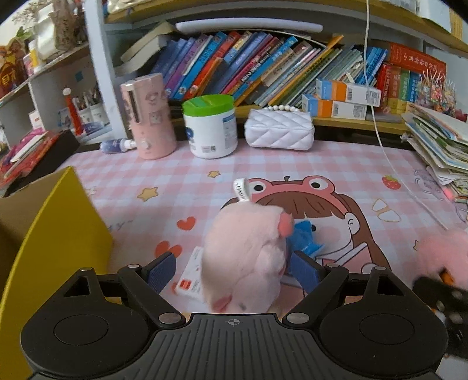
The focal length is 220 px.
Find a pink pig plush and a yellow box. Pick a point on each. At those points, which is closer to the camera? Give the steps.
Pink pig plush: pixel (244, 250), depth ≈ 16.1 cm
Yellow box: pixel (52, 232), depth ≈ 13.8 cm
Compare the depths: 13.8 < 16.1
Closer: yellow box
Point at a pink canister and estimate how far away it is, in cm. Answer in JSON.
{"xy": [145, 99], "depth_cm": 33.6}
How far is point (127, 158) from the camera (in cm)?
43.4
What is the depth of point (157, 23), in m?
0.40
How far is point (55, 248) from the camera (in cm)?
13.8
